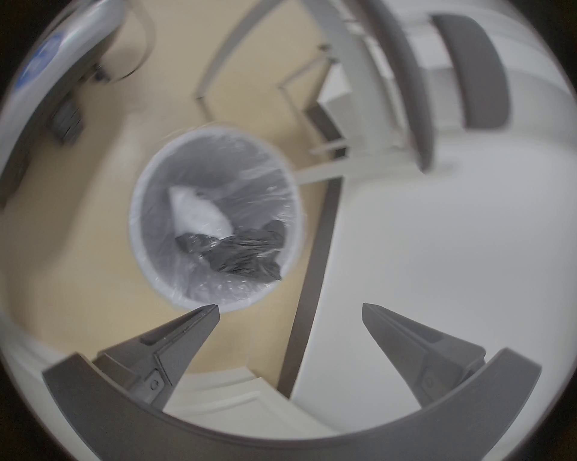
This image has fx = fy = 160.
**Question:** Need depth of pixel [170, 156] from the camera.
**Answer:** Seen from the camera, pixel [170, 156] lies at a depth of 0.128 meters.

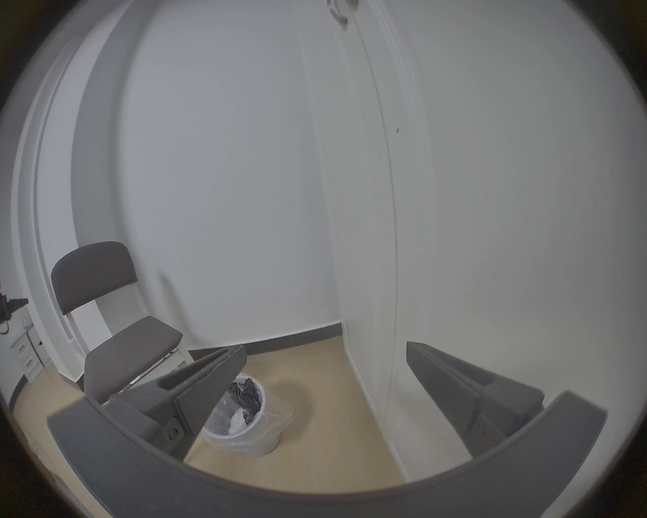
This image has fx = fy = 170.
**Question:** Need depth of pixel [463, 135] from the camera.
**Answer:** Seen from the camera, pixel [463, 135] lies at a depth of 0.084 meters.

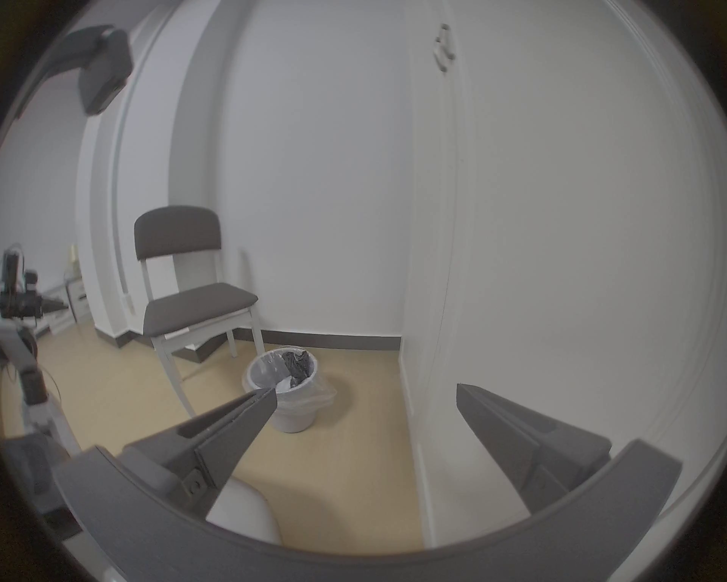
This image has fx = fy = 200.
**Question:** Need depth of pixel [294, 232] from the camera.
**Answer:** Seen from the camera, pixel [294, 232] lies at a depth of 0.913 meters.

